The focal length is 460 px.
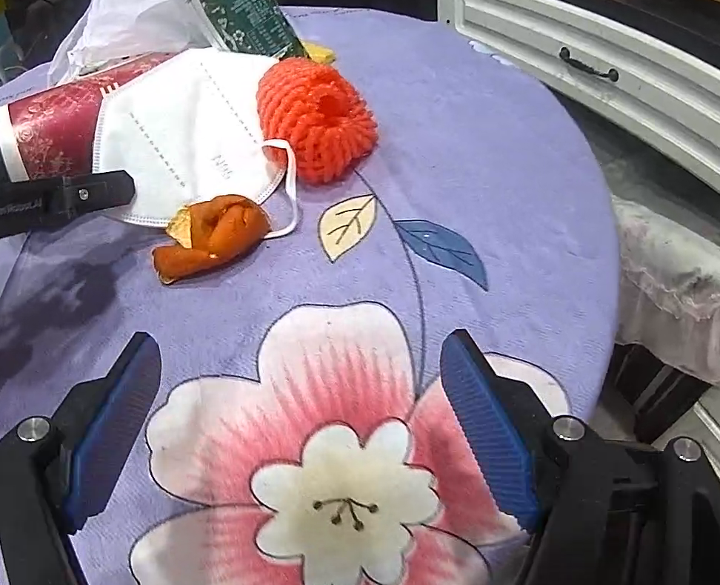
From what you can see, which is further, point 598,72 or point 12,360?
point 598,72

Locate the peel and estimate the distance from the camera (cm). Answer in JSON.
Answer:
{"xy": [210, 239], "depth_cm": 20.3}

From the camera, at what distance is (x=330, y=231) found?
0.231 m

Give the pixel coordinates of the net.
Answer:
(317,116)

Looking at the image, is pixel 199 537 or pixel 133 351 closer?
pixel 133 351

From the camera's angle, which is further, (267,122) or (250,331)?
(267,122)

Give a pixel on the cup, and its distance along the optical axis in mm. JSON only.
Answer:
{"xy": [48, 130], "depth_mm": 198}

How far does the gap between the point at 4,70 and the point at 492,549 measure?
1.060 metres

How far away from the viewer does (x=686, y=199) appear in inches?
22.68

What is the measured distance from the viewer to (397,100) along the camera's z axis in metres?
0.322

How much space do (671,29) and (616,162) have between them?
0.297m

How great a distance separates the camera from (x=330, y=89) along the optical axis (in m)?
0.229

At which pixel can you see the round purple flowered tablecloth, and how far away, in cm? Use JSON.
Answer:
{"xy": [485, 199], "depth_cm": 24.3}

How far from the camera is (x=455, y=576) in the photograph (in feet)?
0.410

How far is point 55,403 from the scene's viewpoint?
16.4cm

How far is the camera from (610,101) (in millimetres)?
552

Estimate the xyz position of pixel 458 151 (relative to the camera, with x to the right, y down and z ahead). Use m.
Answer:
(0.064, -0.086, 0.273)

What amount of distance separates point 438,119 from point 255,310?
0.635ft

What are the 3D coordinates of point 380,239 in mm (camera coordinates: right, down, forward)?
(10, -26, 226)

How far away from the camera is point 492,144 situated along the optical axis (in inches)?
10.91

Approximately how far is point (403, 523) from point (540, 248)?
145 mm

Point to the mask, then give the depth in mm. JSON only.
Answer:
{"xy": [181, 147], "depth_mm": 228}
